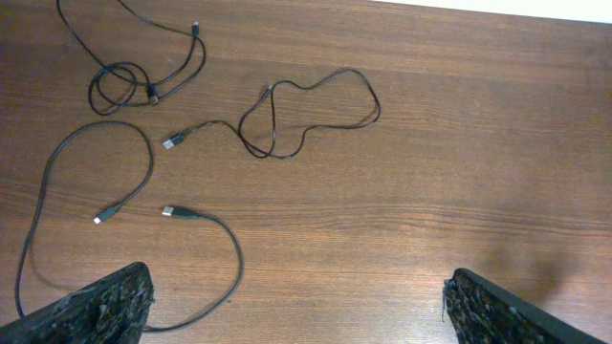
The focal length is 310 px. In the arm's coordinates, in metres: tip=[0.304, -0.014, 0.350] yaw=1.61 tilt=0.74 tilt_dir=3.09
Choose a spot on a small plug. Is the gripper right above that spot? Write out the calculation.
Small plug: at (177, 139)
Spot straight below the gripper: (283, 266)
Error right in the image ≈ -0.166 m
Error up in the image ≈ 0.181 m
Image right, in the arm's axes = (cos(yaw), sin(yaw)) = (cos(1.61), sin(1.61)) = (-0.039, 0.999)
Image up, in the arm's axes = (-sin(yaw), cos(yaw)) = (-0.999, -0.039)
Move = error right × image right + error up × image up = -0.166 × (-0.039, 0.999) + 0.181 × (-0.999, -0.039) = (-0.174, -0.173) m
Goal = tip + move = (0.304, -0.014) + (-0.174, -0.173) = (0.130, -0.187) m
Length of the move = √((-0.174)² + (-0.173)²) = 0.245 m
Lined up (within 0.02 m)? 0.245 ≥ 0.02, so no
